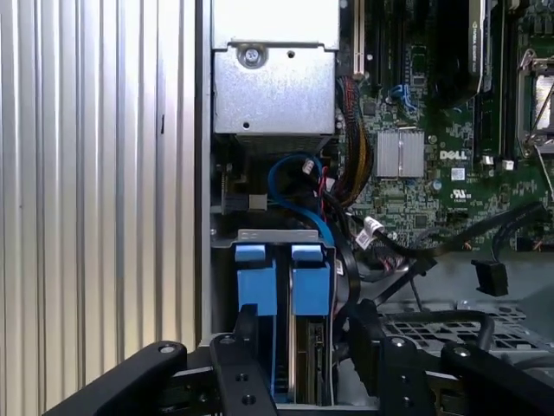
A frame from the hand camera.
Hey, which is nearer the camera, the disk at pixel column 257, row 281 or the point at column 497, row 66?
Going with the disk at pixel column 257, row 281.

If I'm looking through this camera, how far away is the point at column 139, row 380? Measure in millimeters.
Its depth is about 89 millimeters.

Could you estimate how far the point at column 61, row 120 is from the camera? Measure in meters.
Estimated at 0.338 meters.

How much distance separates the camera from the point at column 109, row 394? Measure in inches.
About 3.2 inches.

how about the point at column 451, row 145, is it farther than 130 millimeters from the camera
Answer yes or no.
yes

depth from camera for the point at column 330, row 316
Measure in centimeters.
19.5 centimeters from the camera.

